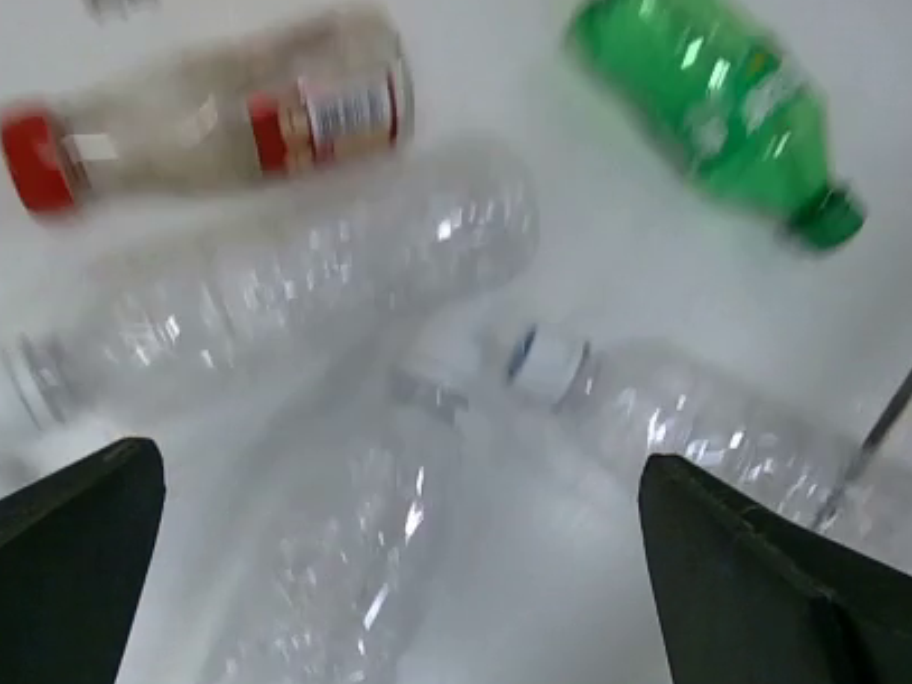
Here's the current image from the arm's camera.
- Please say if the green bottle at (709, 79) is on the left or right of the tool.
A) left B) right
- B
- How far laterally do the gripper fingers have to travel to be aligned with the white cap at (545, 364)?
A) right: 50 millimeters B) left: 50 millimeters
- A
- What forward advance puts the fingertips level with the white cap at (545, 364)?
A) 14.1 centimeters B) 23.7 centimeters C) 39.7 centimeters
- A
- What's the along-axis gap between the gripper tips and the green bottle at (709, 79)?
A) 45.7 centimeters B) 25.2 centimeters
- B
